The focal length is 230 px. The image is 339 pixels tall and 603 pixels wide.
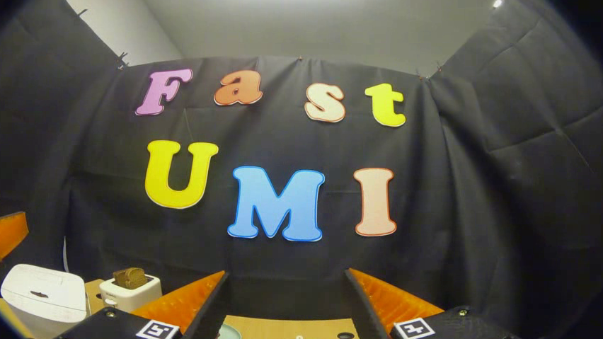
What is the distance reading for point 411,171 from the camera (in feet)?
2.892

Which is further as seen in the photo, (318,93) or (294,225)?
(318,93)

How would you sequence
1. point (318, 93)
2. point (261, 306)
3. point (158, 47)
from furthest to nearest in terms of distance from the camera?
point (158, 47)
point (318, 93)
point (261, 306)

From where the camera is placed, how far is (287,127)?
0.926 meters

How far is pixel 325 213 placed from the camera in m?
0.820

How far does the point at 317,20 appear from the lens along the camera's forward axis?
1522 millimetres

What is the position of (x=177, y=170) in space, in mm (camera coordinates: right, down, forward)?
(-487, 0, 808)

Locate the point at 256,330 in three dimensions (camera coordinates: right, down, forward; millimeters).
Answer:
(-132, 583, 544)

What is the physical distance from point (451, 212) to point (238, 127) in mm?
938

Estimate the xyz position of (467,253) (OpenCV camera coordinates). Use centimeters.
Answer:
(57.0, 31.1, 56.8)

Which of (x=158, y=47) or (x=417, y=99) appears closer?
(x=417, y=99)

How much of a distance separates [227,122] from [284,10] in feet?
4.590

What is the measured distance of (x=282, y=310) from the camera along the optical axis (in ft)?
2.251

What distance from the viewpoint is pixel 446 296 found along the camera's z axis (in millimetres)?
583

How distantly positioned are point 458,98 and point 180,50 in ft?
8.263

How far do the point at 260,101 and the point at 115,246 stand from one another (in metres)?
0.953

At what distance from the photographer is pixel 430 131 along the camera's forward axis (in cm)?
90.6

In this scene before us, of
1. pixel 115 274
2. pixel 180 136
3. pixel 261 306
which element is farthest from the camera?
pixel 180 136

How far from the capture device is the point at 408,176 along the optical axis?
87.6 cm

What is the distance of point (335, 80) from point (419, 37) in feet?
4.123

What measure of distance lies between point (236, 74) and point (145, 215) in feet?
2.766

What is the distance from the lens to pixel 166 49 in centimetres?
166.9

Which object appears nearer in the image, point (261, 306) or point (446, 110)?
point (261, 306)
